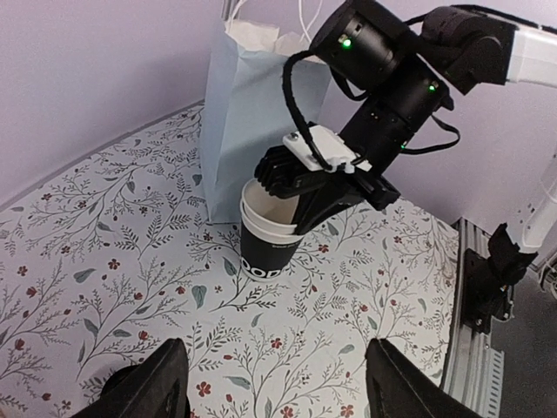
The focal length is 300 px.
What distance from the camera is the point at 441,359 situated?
356 millimetres

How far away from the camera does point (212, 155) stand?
40.8 cm

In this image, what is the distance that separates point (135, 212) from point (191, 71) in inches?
16.33

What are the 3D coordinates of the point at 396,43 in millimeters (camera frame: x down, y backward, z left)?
(-132, -205, -99)

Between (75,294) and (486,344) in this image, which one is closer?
(75,294)

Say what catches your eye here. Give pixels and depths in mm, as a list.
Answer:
- stacked cups (265, 256): 358 mm

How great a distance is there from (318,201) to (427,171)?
47.2 cm

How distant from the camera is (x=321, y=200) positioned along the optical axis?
0.910 ft

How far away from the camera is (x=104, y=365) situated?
26.0 cm

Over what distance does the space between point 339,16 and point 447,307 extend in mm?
468

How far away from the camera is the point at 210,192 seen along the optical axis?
16.68 inches

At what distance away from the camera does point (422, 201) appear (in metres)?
0.67

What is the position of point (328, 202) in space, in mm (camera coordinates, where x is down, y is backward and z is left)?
(-2, -273, -49)

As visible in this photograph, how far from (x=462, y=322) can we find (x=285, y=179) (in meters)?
0.43

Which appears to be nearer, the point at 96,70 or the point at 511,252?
the point at 511,252

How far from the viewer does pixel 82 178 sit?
0.44m

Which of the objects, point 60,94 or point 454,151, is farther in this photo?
point 454,151

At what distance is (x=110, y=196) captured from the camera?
17.13 inches
